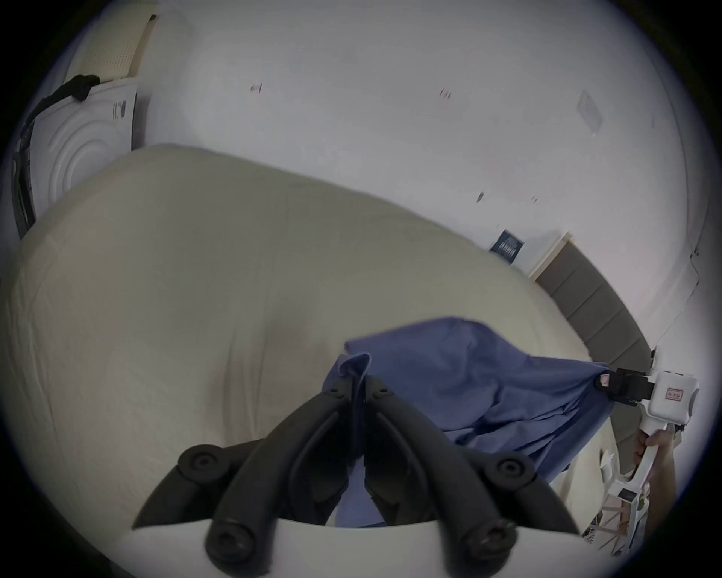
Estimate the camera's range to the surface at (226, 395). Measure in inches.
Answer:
Around 6.2 inches.
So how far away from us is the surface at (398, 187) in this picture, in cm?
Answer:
That's 75.2 centimeters.
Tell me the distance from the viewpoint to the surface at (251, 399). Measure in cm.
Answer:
16.8 centimeters, roughly.
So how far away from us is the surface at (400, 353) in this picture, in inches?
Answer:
The camera is 10.4 inches from the surface at (400, 353).
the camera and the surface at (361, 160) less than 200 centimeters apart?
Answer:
yes
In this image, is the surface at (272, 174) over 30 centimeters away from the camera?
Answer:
yes
